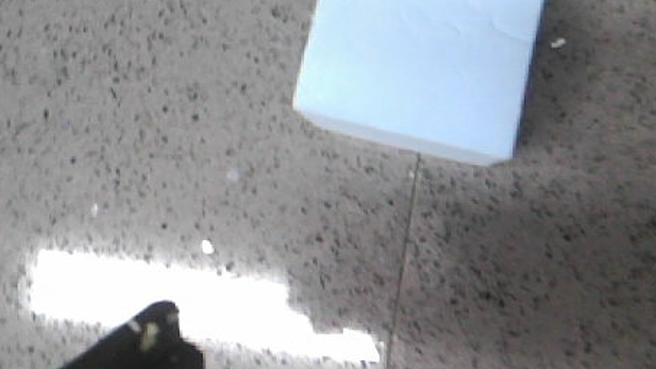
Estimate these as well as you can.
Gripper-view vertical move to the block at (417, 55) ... Up.
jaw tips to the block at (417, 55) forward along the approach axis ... 3.4 in.
